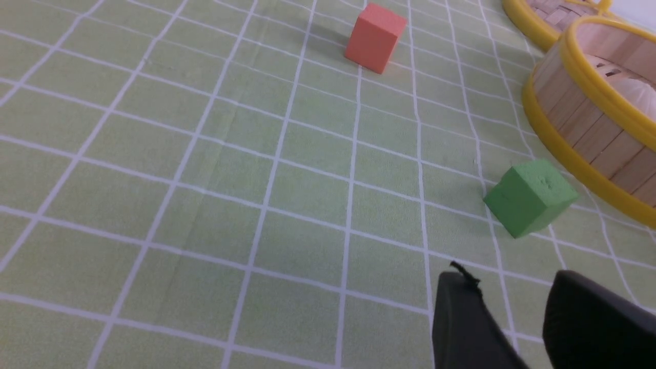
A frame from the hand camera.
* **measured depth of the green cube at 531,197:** 28.4 cm
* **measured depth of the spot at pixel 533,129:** 40.1 cm
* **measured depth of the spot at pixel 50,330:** 17.9 cm
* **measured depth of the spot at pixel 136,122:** 26.4 cm
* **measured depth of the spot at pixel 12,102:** 24.5 cm
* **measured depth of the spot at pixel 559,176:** 30.1 cm
